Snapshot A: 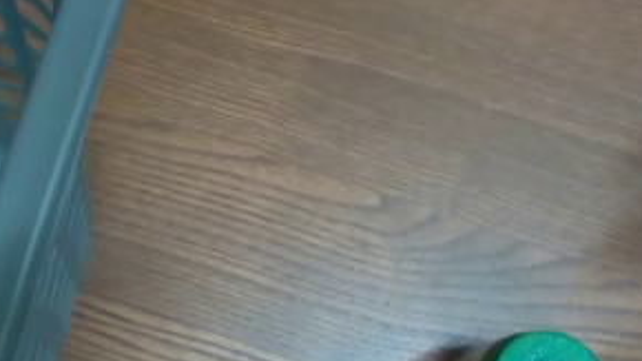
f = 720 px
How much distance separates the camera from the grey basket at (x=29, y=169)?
Roughly 17.2 cm.
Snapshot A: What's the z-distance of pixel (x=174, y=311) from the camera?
The depth is 44.0 cm.
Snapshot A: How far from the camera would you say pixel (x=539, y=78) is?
Pixel (x=539, y=78) sits about 53.2 cm away.
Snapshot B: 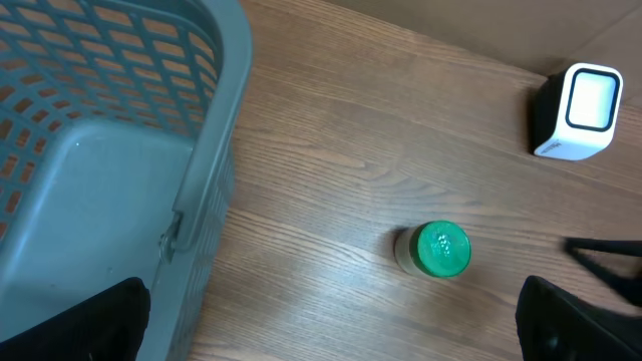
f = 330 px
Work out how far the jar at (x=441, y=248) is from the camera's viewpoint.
Somewhere near 37.4 cm.
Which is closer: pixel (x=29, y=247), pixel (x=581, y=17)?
That would be pixel (x=29, y=247).
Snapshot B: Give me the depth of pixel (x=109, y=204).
I'd estimate 40.4 cm.
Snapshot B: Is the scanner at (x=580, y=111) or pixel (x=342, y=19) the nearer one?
Looks like the scanner at (x=580, y=111).
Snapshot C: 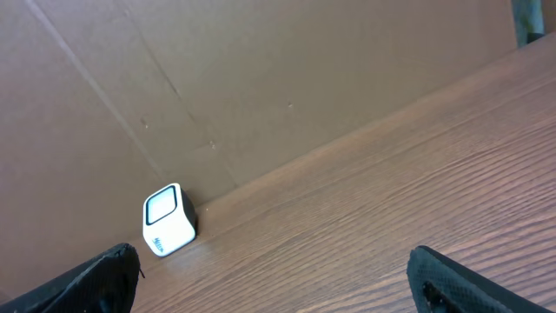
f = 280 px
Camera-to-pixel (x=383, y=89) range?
60.0 cm from the camera.
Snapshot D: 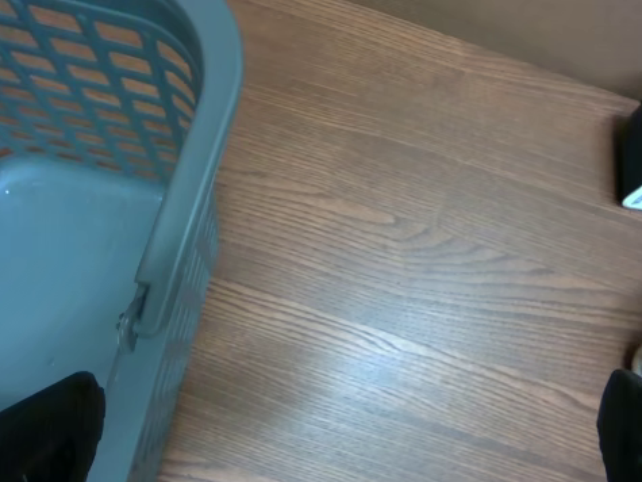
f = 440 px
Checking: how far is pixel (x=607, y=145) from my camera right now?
Around 52.2 cm.
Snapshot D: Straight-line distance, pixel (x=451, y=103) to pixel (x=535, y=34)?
roughly 12.8 cm
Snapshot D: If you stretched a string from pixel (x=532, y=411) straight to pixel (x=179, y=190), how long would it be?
42.4 cm
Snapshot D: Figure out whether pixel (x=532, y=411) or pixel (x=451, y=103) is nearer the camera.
Going with pixel (x=532, y=411).
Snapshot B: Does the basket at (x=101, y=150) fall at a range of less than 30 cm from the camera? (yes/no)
No.
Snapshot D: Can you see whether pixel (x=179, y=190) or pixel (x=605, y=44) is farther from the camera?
Pixel (x=605, y=44) is further.
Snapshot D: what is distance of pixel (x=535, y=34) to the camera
I'd say 51.0 cm.
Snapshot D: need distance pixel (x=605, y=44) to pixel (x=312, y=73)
I get 34.0 cm.
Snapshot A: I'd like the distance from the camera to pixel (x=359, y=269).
46.7 cm or so.
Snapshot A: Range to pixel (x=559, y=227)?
The depth is 49.8 cm.
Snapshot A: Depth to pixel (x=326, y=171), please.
Somewhere near 48.5 cm.
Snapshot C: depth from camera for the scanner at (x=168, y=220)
The depth is 53.2 cm.
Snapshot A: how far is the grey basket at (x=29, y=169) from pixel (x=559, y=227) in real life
Somewhere around 40.2 cm.
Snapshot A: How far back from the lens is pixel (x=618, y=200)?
Roughly 51.1 cm.
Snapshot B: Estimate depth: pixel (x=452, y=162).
49.7 cm.
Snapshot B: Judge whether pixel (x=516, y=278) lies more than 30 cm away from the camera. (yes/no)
Yes.
